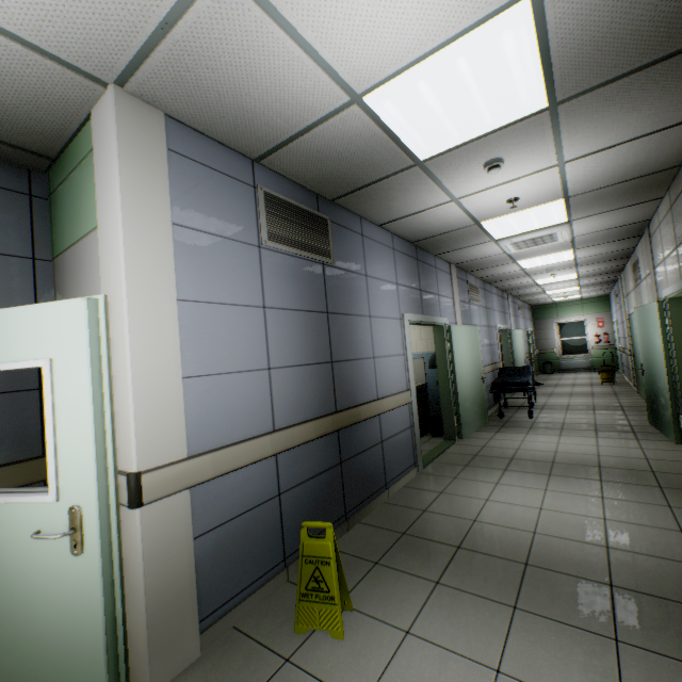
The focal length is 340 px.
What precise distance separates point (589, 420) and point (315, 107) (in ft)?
24.1

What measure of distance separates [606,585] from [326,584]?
73.2 inches

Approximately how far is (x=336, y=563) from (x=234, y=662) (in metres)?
0.74

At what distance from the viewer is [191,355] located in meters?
2.17

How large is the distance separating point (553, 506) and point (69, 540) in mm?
3878

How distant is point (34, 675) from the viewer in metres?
1.61

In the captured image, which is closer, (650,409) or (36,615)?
(36,615)

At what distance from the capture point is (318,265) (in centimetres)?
332

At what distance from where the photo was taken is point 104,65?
179 centimetres

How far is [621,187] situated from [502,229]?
1.38 meters

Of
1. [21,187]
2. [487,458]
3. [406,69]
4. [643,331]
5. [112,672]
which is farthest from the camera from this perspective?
[643,331]

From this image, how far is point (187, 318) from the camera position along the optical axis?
2168mm

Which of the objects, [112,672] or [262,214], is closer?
[112,672]

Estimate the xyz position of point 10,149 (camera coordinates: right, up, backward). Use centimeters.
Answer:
(-229, 132, -236)

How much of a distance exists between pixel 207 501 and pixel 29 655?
96 centimetres

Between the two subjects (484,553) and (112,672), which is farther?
(484,553)

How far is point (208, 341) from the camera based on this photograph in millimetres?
2273

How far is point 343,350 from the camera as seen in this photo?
139 inches

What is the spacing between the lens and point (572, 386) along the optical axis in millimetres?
11336

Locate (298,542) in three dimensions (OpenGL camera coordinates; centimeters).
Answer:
(-34, -163, -275)

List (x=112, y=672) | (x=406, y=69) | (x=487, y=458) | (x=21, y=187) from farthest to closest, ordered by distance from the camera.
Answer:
(x=487, y=458) > (x=21, y=187) > (x=406, y=69) > (x=112, y=672)

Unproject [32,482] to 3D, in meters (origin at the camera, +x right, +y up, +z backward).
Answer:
(-2.16, -0.99, -2.39)

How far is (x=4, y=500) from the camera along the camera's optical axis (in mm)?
1655
